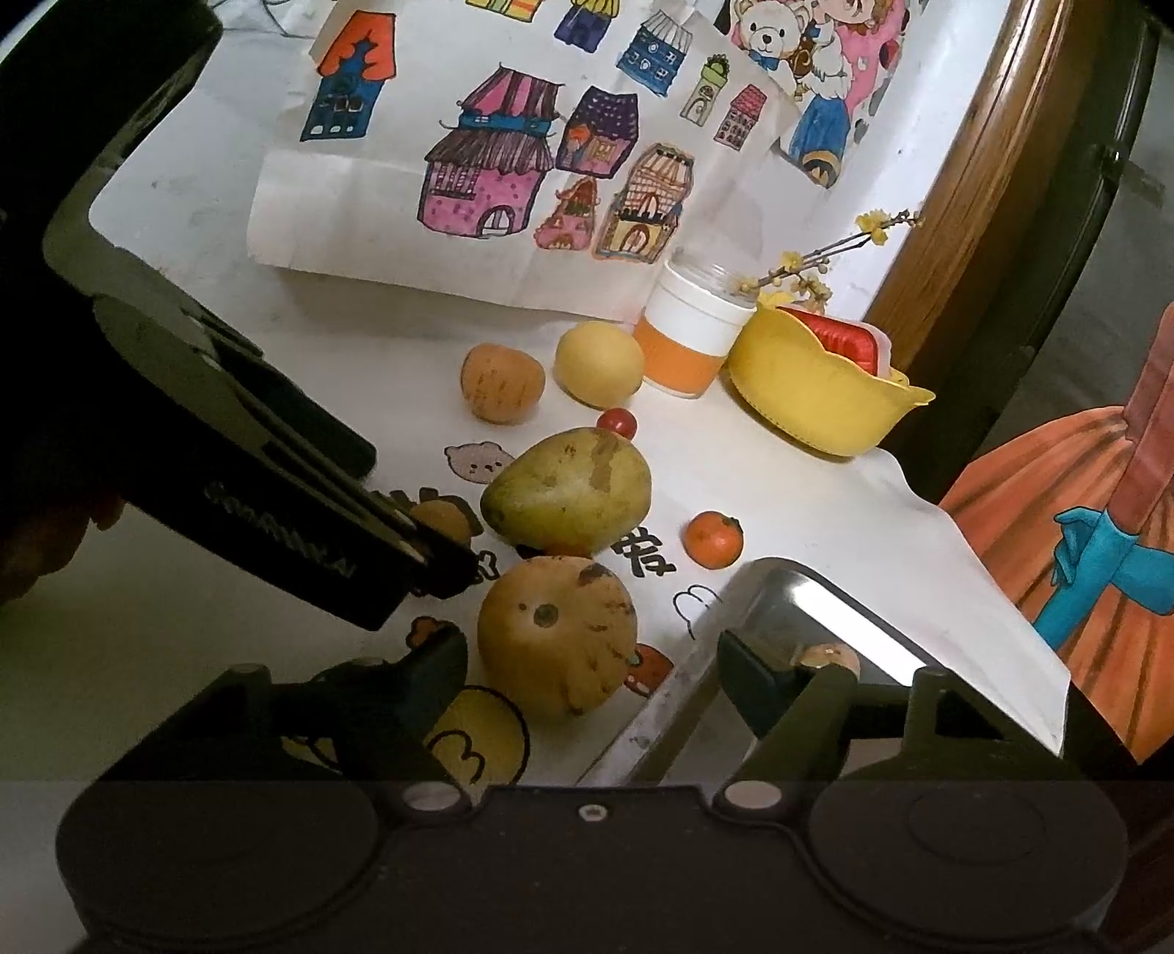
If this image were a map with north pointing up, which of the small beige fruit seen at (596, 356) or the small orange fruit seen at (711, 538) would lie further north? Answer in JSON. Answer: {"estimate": "the small beige fruit"}
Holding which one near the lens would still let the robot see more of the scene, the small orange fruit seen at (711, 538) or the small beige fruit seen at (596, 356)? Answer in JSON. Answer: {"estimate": "the small orange fruit"}
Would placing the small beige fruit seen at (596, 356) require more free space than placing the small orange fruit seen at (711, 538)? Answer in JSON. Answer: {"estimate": "yes"}
